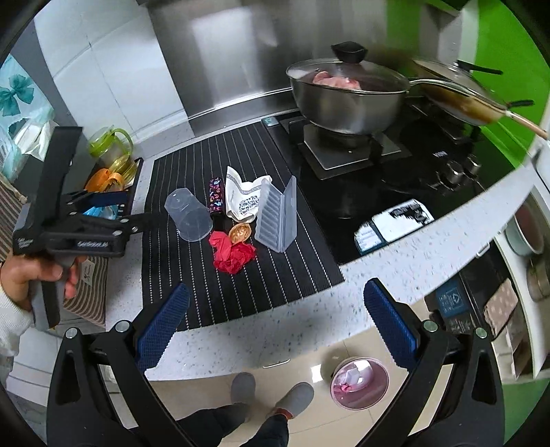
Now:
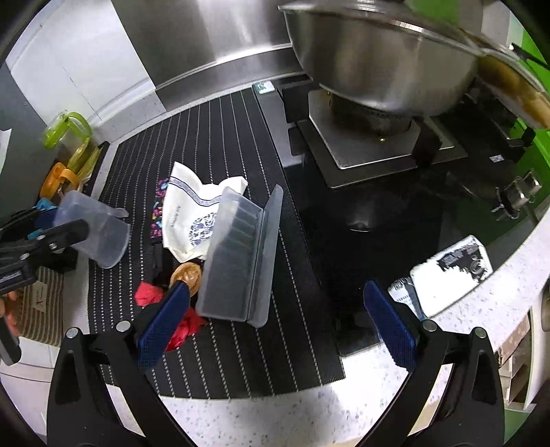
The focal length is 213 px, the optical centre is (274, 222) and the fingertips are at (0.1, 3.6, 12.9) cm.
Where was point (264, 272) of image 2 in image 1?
[289, 224]
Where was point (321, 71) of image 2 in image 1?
[312, 114]
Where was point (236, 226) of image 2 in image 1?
[269, 202]
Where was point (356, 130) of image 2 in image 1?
[334, 146]
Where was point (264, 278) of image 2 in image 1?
[289, 227]
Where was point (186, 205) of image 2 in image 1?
[236, 192]
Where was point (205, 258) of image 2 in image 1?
[253, 219]
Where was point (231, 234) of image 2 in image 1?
[267, 206]
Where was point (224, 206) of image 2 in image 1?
[263, 190]
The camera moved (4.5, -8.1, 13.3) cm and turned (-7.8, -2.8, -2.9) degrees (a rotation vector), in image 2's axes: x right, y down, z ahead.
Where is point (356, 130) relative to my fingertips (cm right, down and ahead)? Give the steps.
Same point in image 1: (334, 146)
Lens distortion: too large to triangulate
Depth ≈ 22.6 cm
Right of the camera ≈ 10.0 cm
Down from the camera ≈ -11.2 cm
From the fingertips = (right, down, depth) − fingertips = (10.0, -11.2, 22.6) − (0.1, 3.6, 12.9) = (9.9, -14.8, 9.7) cm
Would the fingertips close on that exact spot? no
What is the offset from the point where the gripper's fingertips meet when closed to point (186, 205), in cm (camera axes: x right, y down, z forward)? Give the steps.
Same point in image 1: (236, 192)
Lens distortion: too large to triangulate
Depth ≈ 19.4 cm
Right of the camera ≈ -8.5 cm
Down from the camera ≈ -1.7 cm
From the fingertips = (right, down, depth) − fingertips = (-8.5, -1.7, 19.4) − (0.1, 3.6, 12.9) = (-8.6, -5.3, 6.5) cm
Would the fingertips close on that exact spot? no
